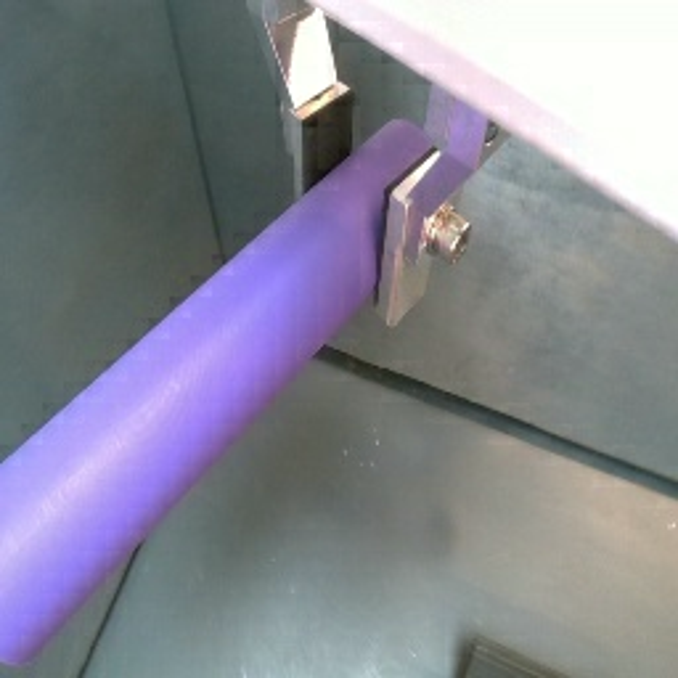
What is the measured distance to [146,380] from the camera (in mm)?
114

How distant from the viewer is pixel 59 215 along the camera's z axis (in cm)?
24.3

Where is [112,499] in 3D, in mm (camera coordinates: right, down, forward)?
(-57, 31, 108)

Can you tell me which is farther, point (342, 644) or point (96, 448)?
point (342, 644)

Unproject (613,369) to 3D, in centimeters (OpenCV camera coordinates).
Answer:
(19.3, 1.4, 28.1)

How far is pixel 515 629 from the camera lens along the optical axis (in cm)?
25.4

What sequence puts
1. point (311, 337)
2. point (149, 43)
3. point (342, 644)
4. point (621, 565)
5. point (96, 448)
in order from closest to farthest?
1. point (96, 448)
2. point (311, 337)
3. point (342, 644)
4. point (621, 565)
5. point (149, 43)

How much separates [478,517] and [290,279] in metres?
0.217

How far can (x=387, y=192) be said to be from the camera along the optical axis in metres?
0.135

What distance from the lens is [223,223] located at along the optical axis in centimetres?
32.4

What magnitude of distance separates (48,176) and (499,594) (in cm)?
33.5

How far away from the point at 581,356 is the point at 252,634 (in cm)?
25.6

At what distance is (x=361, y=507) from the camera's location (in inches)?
11.12

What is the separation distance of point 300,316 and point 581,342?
0.238 meters

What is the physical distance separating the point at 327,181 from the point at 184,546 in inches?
8.34

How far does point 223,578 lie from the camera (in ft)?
0.861

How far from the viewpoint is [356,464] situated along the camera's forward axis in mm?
295

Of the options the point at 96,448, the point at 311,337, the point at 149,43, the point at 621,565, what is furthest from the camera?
the point at 149,43

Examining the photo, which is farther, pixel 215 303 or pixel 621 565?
pixel 621 565

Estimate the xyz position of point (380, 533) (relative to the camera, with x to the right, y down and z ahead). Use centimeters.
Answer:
(3.3, 9.6, 27.6)

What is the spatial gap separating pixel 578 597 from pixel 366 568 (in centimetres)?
13.6

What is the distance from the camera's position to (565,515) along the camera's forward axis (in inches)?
11.12
